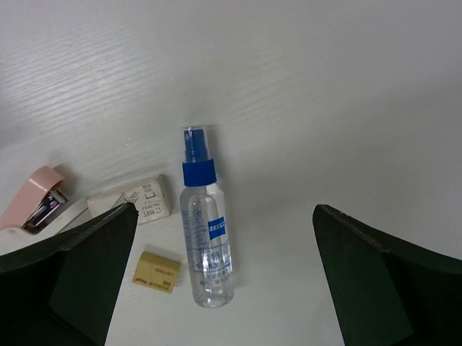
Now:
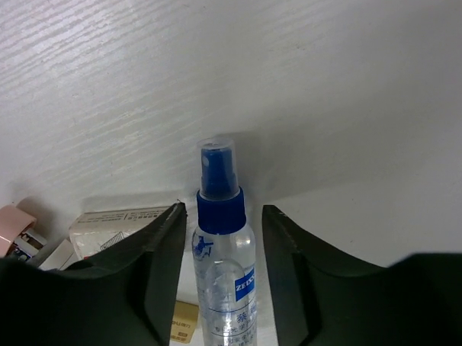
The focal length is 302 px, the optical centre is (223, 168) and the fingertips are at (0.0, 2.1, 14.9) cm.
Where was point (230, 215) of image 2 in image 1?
[205, 172]
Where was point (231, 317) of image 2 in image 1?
[207, 254]
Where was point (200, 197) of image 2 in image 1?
[184, 162]
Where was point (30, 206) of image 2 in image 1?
[62, 170]
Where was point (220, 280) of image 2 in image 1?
[199, 222]
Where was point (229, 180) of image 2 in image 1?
[204, 151]
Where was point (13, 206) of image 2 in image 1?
[50, 168]
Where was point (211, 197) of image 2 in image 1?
[192, 160]
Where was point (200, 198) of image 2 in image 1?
[184, 163]
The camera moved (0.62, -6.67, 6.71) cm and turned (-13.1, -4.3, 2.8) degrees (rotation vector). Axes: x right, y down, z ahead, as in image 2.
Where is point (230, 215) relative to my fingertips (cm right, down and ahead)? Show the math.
In image 1: (205, 172)
Lens distortion: small
Without the rotation = (205, 172) rotated by (13.1, 4.3, -2.8) degrees = (226, 102)
Shift in y = 102 − 215 = -113 px
Pixels from centre = 102 − 168 = -66 px
Depth = (focal length × move down − pixels from centre × move ahead) ÷ shift = (302 × (-6.67) − (-66) × 6.71) ÷ (-113) = (-2014.34 − (-442.86)) ÷ (-113) = -1571.48 ÷ (-113) = 13.9 cm
Right of the camera = (x − centre x) × depth ÷ focal length = (230 − 223) × 13.9 ÷ 302 = 0.3 cm
Down from the camera = (y − centre y) × depth ÷ focal length = (215 − 168) × 13.9 ÷ 302 = 2.2 cm
From the fingertips = (right, down, depth) − fingertips = (0.3, 2.2, 13.9) − (0.0, 2.1, 14.9) = (0.3, 0.1, -1.0) cm
If I closed now, would that point be between the fingertips? yes
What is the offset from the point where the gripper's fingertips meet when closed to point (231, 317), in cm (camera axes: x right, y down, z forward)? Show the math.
In image 1: (207, 254)
Lens distortion: small
Without the rotation = (207, 254) rotated by (13.1, 4.3, -2.8) degrees = (232, 183)
Shift in y = 183 − 317 = -134 px
Pixels from centre = 183 − 168 = 15 px
Depth = (focal length × move down − pixels from centre × move ahead) ÷ shift = (302 × (-6.67) − 15 × 6.71) ÷ (-134) = (-2014.34 − 100.65) ÷ (-134) = -2114.99 ÷ (-134) = 15.8 cm
Right of the camera = (x − centre x) × depth ÷ focal length = (231 − 223) × 15.8 ÷ 302 = 0.4 cm
Down from the camera = (y − centre y) × depth ÷ focal length = (317 − 168) × 15.8 ÷ 302 = 7.8 cm
From the fingertips = (right, down, depth) − fingertips = (0.4, 7.8, 15.8) − (0.0, 2.1, 14.9) = (0.4, 5.7, 0.9) cm
If I closed now, would that point be between the fingertips? no
